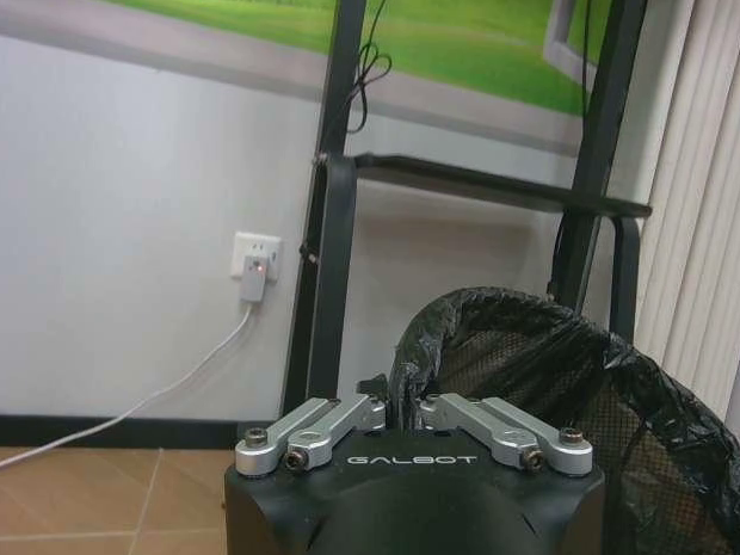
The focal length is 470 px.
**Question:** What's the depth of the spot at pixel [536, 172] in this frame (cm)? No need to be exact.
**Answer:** 101 centimetres

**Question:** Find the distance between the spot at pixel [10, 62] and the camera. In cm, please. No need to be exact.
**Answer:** 74 centimetres

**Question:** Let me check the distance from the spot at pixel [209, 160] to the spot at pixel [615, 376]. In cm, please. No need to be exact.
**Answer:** 76 centimetres

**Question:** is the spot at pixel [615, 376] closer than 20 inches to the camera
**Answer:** yep

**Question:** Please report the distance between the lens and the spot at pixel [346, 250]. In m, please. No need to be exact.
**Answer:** 0.64 metres

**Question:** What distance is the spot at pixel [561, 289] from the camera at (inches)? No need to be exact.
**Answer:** 37 inches

